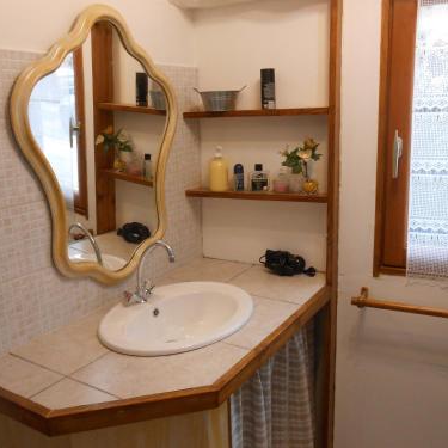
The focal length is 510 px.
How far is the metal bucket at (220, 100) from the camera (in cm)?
185.4
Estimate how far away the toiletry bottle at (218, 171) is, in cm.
197.1
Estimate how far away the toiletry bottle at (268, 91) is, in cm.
180.5
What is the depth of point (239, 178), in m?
1.944
